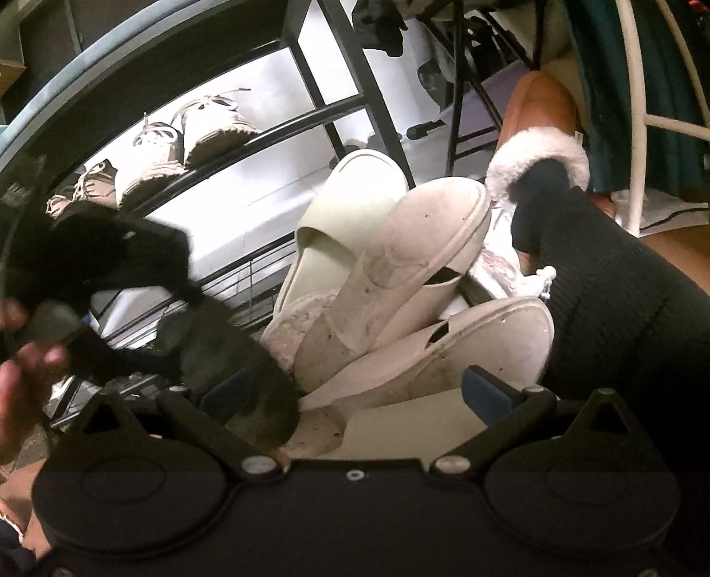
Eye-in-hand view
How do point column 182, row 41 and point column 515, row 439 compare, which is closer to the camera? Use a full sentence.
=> Out of point column 182, row 41 and point column 515, row 439, closest to the camera is point column 515, row 439.
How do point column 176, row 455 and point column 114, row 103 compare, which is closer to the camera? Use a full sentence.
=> Out of point column 176, row 455 and point column 114, row 103, closest to the camera is point column 176, row 455.
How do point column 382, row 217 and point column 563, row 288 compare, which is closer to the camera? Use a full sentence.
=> Out of point column 382, row 217 and point column 563, row 288, closest to the camera is point column 563, row 288.
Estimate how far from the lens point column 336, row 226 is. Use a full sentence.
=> The estimated depth of point column 336, row 226 from the camera is 335 mm.
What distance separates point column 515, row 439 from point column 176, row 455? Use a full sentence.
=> Measured point to point, point column 515, row 439 and point column 176, row 455 are 72 mm apart.
